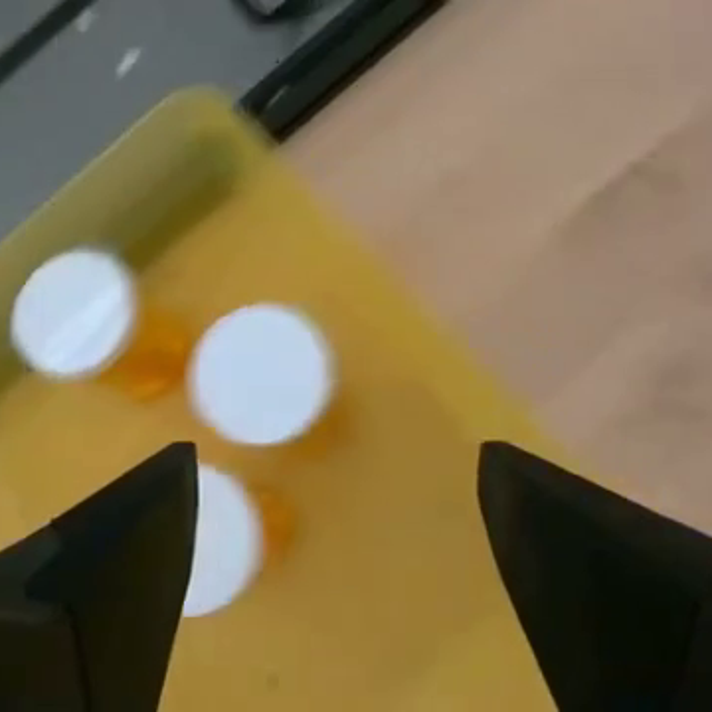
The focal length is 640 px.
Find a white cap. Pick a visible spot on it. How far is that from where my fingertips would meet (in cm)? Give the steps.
Where the fingertips would meet: pixel (343, 474), depth ≈ 11.0 cm
White cap: pixel (74, 315), depth ≈ 21.4 cm
Forward = object depth − fingertip depth = 21.4 − 11.0 = 10.4 cm
Right of the fingertips ≈ -8.1 cm
Down from the fingertips ≈ -3.5 cm
Total distance = √(forward² + right² + down²) = √(10.4² + (-8.1)² + (-3.5)²) = 13.6 cm
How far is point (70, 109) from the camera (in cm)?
128.2
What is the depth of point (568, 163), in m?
0.26
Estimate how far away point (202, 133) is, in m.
0.24
